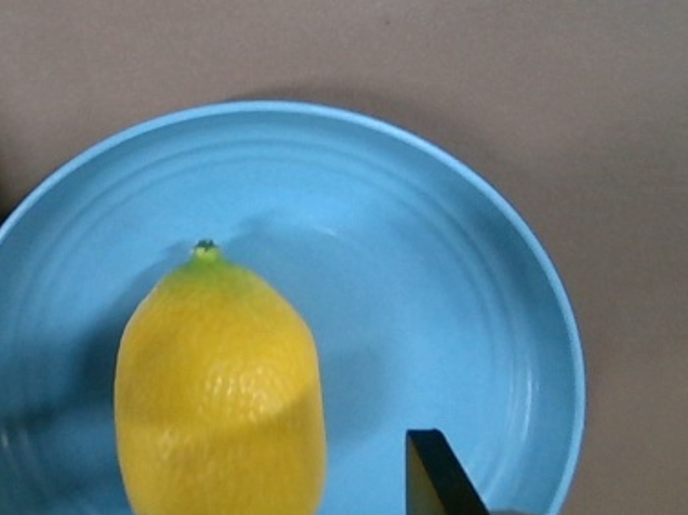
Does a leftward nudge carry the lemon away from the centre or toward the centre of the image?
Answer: Away from the centre
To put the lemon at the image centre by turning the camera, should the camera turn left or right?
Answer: Left
